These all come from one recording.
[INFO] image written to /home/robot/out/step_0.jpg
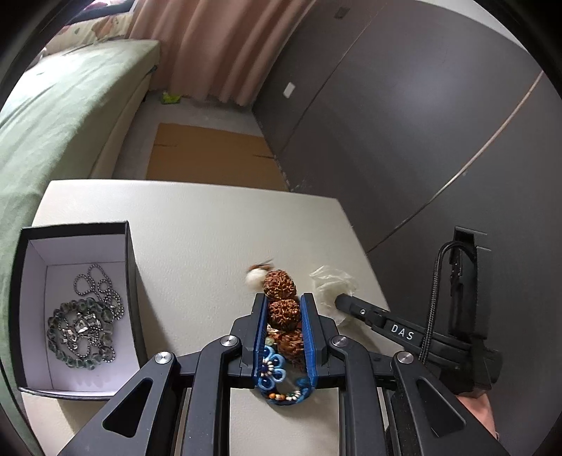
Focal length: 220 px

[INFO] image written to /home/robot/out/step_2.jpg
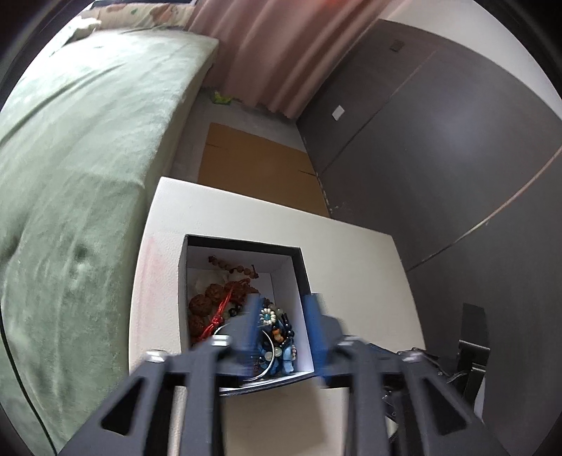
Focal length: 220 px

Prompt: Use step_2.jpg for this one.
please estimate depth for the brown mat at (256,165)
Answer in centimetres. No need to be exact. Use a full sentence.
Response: The brown mat at (256,165) appears at a camera distance of 103 centimeters.

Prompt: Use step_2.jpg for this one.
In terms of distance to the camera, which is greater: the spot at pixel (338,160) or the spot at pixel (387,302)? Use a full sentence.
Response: Depth comparison of the spot at pixel (338,160) and the spot at pixel (387,302): the farther is the spot at pixel (338,160).

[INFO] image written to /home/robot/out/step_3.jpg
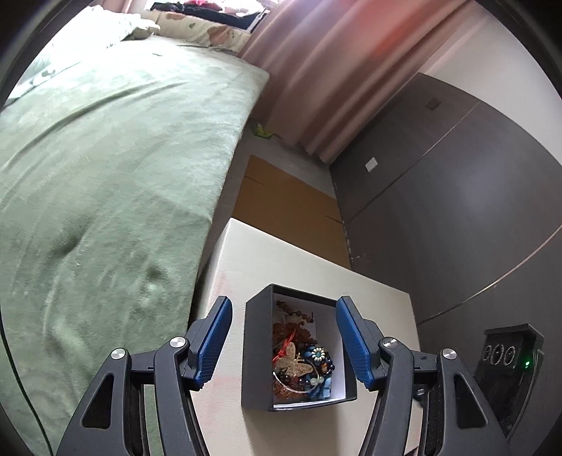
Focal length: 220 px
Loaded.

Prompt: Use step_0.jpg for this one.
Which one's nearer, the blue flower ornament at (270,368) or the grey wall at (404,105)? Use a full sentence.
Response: Looking at the blue flower ornament at (270,368) and the grey wall at (404,105), what sits nearer the lens is the blue flower ornament.

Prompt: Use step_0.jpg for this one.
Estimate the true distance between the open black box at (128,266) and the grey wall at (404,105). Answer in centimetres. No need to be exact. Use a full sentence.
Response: The estimated distance from the grey wall at (404,105) to the open black box at (128,266) is 77 centimeters.

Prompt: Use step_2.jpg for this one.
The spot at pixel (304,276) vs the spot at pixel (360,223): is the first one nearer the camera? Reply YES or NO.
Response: YES

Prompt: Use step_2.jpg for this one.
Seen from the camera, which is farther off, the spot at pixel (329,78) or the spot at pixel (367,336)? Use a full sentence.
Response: Comparing the spot at pixel (367,336) and the spot at pixel (329,78), the more distant object is the spot at pixel (329,78).

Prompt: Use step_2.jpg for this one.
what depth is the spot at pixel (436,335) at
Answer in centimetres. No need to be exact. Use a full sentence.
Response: The image puts the spot at pixel (436,335) at a depth of 53 centimeters.

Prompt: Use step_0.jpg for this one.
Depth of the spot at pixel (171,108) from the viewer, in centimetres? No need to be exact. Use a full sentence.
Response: The spot at pixel (171,108) has a depth from the camera of 103 centimeters.

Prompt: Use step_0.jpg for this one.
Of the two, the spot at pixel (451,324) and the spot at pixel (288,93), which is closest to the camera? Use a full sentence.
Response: Weighing the spot at pixel (451,324) against the spot at pixel (288,93) for camera distance, the nearer is the spot at pixel (451,324).

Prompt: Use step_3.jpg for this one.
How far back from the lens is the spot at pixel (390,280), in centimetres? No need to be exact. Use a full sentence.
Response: The spot at pixel (390,280) is at a depth of 86 centimeters.

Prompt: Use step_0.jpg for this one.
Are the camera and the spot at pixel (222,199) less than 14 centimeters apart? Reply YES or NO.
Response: NO

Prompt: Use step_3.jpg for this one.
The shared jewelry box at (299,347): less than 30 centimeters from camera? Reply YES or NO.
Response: YES

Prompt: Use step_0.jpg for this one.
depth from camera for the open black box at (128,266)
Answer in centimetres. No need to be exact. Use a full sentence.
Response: Looking through the camera, the open black box at (128,266) is about 11 centimeters away.

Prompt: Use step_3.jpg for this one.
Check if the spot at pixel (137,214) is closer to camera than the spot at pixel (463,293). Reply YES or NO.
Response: YES

